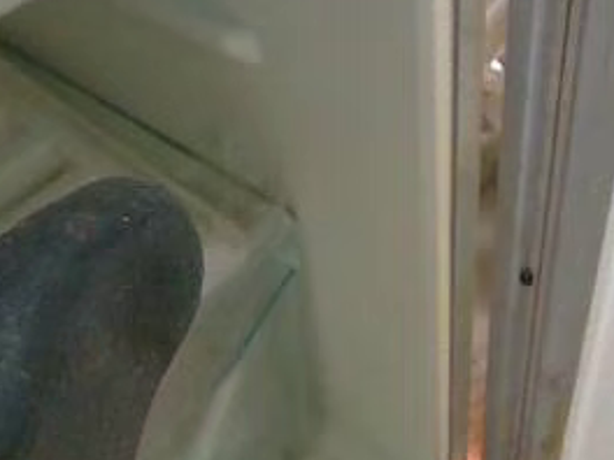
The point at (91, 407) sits 8 centimetres from the camera.
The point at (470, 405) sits 51 centimetres from the camera.
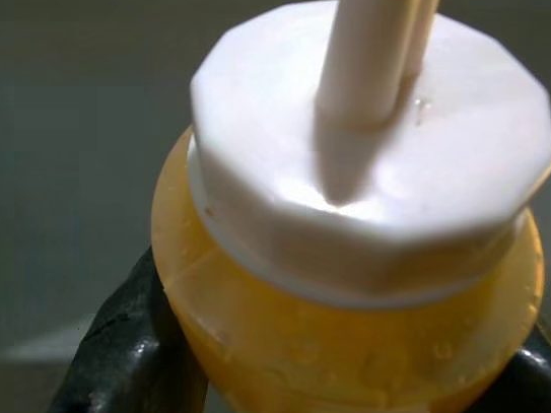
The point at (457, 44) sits 6 centimetres from the camera.
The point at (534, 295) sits 6 centimetres from the camera.
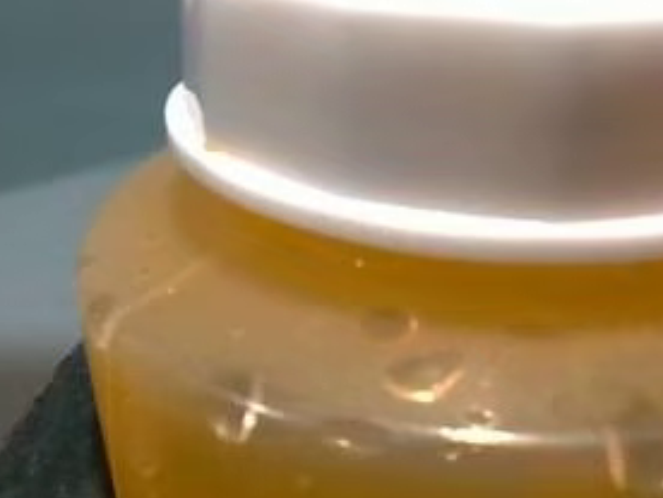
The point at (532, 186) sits 5 centimetres from the camera.
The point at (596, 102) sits 5 centimetres from the camera.
